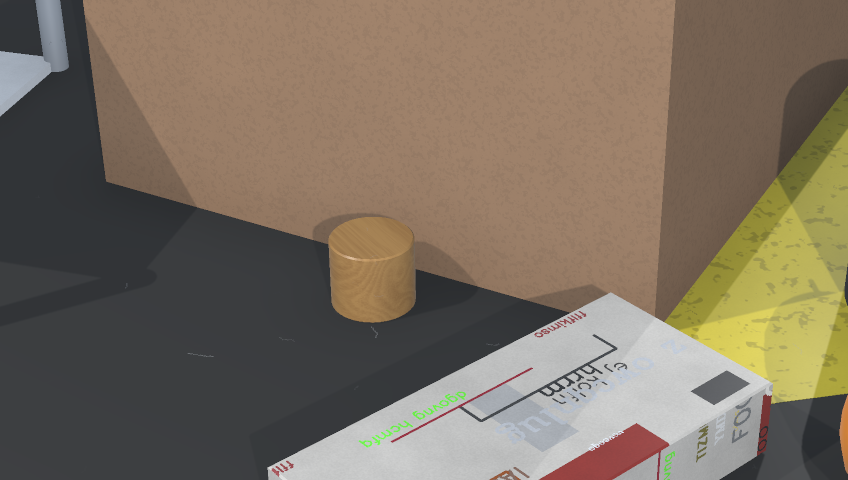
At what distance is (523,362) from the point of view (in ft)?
2.163

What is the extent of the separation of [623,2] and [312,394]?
0.670 ft

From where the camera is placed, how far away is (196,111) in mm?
807

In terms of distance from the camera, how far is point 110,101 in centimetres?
83.3

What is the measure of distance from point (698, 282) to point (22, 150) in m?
0.365

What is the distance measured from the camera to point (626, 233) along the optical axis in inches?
28.16

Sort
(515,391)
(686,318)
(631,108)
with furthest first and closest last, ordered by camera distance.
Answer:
(686,318)
(631,108)
(515,391)

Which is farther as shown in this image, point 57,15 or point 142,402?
point 57,15

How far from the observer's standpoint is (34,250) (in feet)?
2.637

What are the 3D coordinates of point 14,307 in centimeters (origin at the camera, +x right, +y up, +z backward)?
(-18.5, -3.0, -76.1)

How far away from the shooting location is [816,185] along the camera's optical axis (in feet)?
2.775

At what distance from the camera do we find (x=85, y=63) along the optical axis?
38.77 inches

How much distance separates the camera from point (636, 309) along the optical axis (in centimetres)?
69.0

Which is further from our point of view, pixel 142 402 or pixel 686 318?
pixel 686 318

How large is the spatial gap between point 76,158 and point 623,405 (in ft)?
1.224

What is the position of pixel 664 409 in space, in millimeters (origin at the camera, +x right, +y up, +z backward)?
(90, -63, -632)

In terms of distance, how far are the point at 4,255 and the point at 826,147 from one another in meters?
0.420
